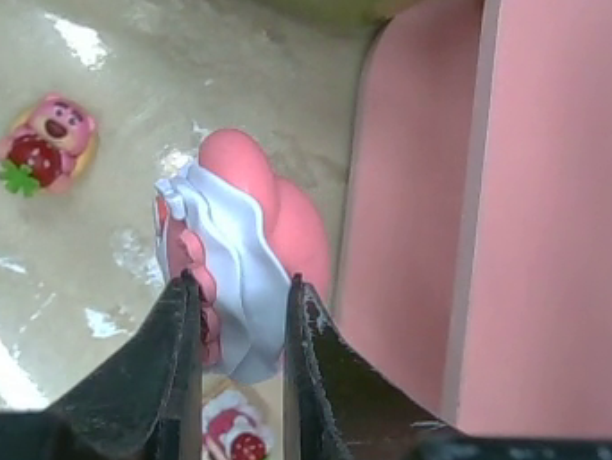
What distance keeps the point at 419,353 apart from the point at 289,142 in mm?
167

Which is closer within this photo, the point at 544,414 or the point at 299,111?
the point at 544,414

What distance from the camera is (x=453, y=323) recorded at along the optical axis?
314 mm

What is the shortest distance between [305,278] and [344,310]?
31.9 centimetres

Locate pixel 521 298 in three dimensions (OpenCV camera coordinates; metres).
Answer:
(0.093, 0.029, 0.313)

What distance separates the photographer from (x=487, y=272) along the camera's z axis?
12.12 inches

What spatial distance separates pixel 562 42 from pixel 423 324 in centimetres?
22.4

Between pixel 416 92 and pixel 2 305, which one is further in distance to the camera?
pixel 416 92

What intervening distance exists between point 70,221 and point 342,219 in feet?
0.60

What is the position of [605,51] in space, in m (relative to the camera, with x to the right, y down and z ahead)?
(0.134, -0.080, 0.322)

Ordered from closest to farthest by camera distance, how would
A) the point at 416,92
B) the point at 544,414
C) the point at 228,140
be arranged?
1. the point at 228,140
2. the point at 544,414
3. the point at 416,92

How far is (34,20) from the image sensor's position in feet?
1.42

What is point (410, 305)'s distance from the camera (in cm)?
47.9

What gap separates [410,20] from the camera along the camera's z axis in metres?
0.47

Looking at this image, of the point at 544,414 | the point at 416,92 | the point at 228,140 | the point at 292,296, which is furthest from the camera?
the point at 416,92

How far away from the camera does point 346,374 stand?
0.301 ft

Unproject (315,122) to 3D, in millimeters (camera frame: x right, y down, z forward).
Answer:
(6, -74, 487)

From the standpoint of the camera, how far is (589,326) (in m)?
0.32

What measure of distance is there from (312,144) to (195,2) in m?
0.12

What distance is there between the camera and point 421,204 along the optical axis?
48.0 cm

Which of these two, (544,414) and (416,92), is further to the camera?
(416,92)

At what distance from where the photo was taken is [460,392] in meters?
0.31
